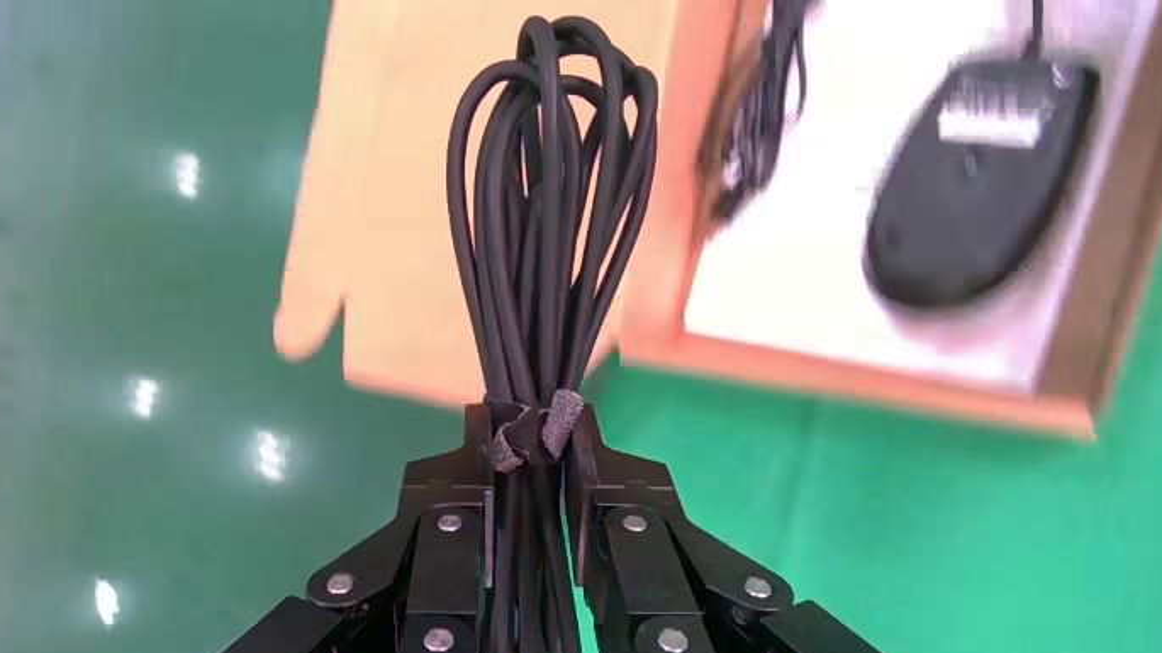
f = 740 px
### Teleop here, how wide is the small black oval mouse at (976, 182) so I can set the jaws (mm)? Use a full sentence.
The real width of the small black oval mouse at (976, 182) is roughly 63 millimeters.

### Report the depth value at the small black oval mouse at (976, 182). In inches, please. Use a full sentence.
Looking through the camera, the small black oval mouse at (976, 182) is about 11.8 inches away.

